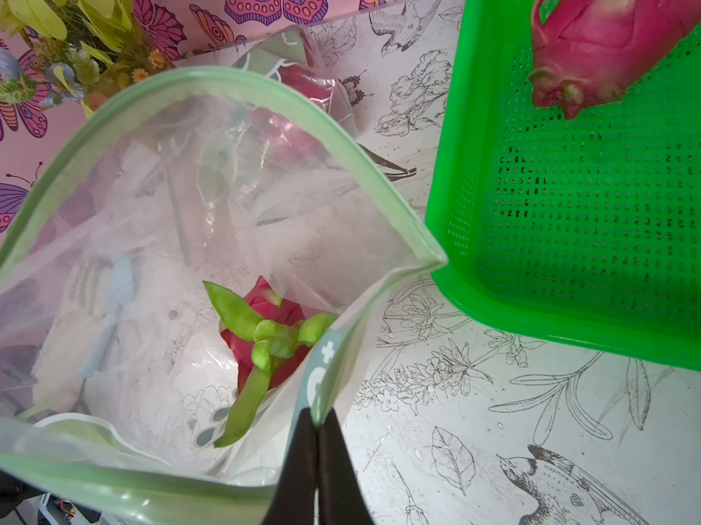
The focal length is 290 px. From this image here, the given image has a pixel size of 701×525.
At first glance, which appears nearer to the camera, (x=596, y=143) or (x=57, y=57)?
(x=596, y=143)

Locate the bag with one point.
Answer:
(194, 77)

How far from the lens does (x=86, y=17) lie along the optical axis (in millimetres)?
371

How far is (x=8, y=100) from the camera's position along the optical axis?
34.9 cm

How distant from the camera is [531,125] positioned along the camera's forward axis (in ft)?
1.128

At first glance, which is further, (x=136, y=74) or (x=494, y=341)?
(x=136, y=74)

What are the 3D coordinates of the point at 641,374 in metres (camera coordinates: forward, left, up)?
(0.263, -0.225, -0.082)

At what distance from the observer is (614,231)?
29.5 centimetres

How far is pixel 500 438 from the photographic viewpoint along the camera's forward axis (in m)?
0.276

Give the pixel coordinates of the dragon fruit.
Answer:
(283,311)

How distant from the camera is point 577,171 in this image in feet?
1.040

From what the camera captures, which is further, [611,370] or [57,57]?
[57,57]

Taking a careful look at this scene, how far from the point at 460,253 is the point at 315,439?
232mm

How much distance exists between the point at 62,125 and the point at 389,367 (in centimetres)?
79.7

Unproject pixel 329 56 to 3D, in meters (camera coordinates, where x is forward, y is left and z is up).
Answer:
(0.483, 0.037, 0.319)

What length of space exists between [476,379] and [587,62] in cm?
27.4

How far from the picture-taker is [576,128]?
32.9cm

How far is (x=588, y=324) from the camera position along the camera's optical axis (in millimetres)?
205

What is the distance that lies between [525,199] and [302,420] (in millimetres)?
322
